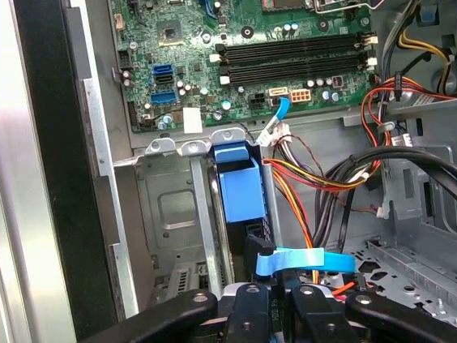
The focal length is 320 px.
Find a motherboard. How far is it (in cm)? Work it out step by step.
Location: (224, 36)
Opposite edges: (116, 44), (369, 16)
Size in the image = √((369 − 116)² + (44 − 16)²) = 255 px
Real size ≈ 24.8 cm
Distance from the camera = focal length × real size / size in the image = 320 × 24.8 / 255 = 31.1 cm
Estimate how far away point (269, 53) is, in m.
0.308
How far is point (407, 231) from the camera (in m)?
0.319
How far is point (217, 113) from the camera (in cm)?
30.5
